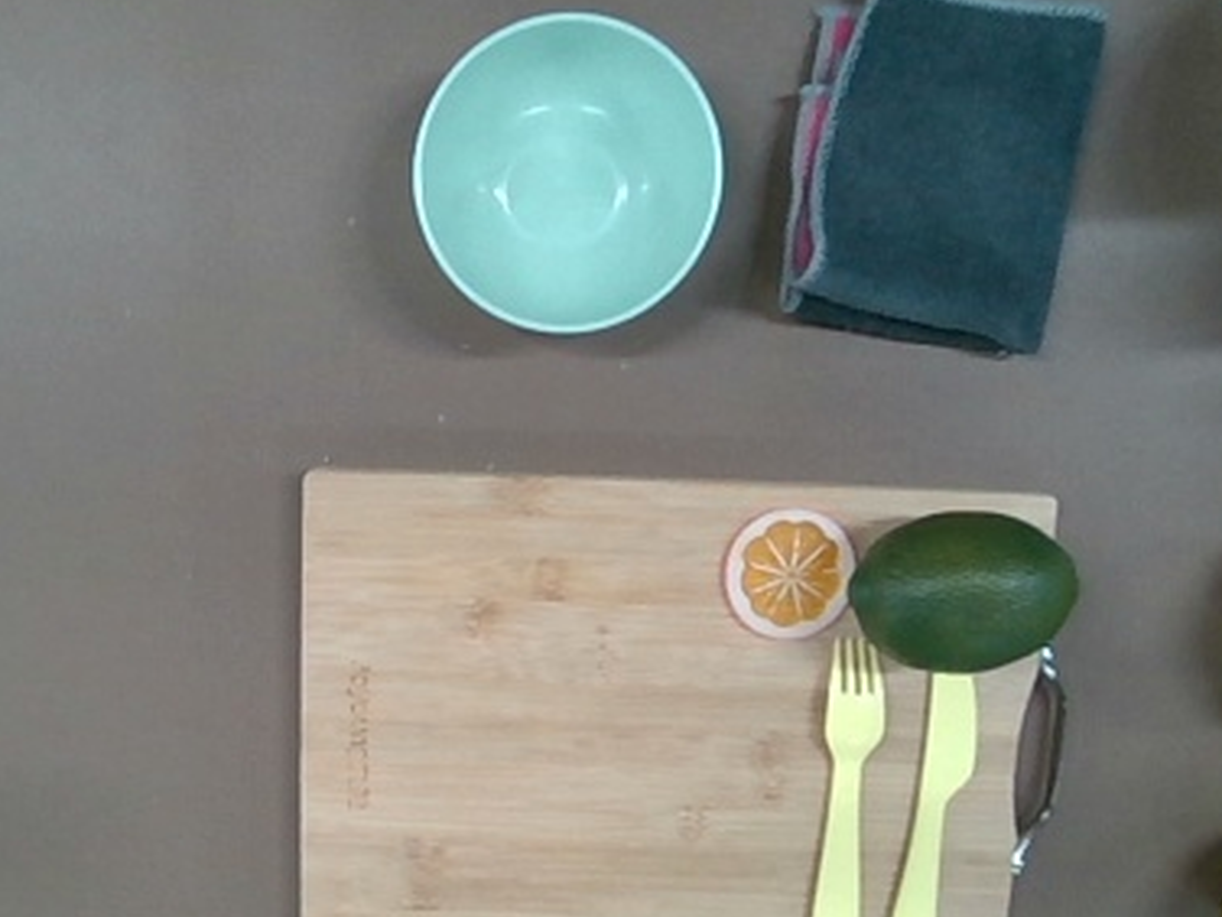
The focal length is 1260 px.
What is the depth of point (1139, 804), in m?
0.578
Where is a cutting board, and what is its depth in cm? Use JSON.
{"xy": [563, 772], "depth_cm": 57.1}
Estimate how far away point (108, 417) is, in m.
0.563
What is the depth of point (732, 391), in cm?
55.0
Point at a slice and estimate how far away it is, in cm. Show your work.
Position in the image: (788, 564)
Edge pixels: (789, 508), (789, 638)
Span in the image = 638 - 508 = 130 px
True span: about 5.7 cm
Depth = focal length * true span / span in the image = 1260 * 5.7 / 130 = 55.2 cm
